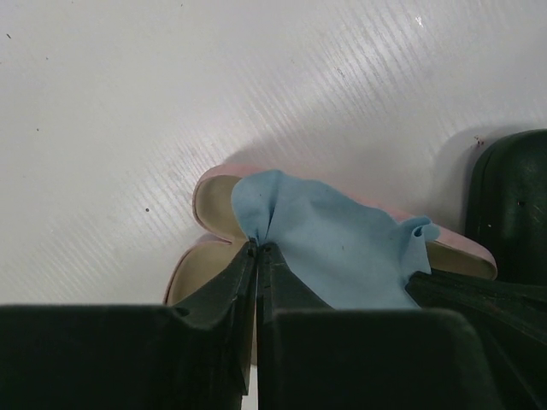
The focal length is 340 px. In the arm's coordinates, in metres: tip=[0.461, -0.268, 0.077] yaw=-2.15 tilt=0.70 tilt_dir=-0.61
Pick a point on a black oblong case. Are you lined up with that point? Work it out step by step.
Black oblong case: at (506, 219)
Where the gripper would land if it went straight down: (262, 224)
Error right in the picture ≈ 0.125 m
Error up in the picture ≈ 0.010 m
Picture right, in the arm's axes = (cos(yaw), sin(yaw)) = (cos(-2.15), sin(-2.15)) = (-0.547, -0.837)
Picture up, in the arm's axes = (-sin(yaw), cos(yaw)) = (0.837, -0.547)
Move = error right * picture right + error up * picture up = 0.125 * (-0.547, -0.837) + 0.010 * (0.837, -0.547) = (-0.060, -0.110) m
Goal = tip + move = (0.461, -0.268) + (-0.060, -0.110) = (0.401, -0.378) m
Length of the move = sqrt((-0.060)^2 + (-0.110)^2) = 0.125 m
Lined up (within 0.02 m)? 0.125 >= 0.02, so no
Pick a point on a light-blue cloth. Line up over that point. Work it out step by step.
Light-blue cloth: at (354, 255)
Where the gripper would land if it went straight down: (262, 224)
Error right in the picture ≈ 0.045 m
Error up in the picture ≈ -0.007 m
Picture right, in the arm's axes = (cos(yaw), sin(yaw)) = (cos(-2.15), sin(-2.15)) = (-0.547, -0.837)
Picture up, in the arm's axes = (-sin(yaw), cos(yaw)) = (0.837, -0.547)
Move = error right * picture right + error up * picture up = 0.045 * (-0.547, -0.837) + (-0.007) * (0.837, -0.547) = (-0.030, -0.034) m
Goal = tip + move = (0.461, -0.268) + (-0.030, -0.034) = (0.431, -0.302) m
Length of the move = sqrt((-0.030)^2 + (-0.034)^2) = 0.045 m
Lined up to begin with (within 0.02 m)? 0.045 >= 0.02, so no
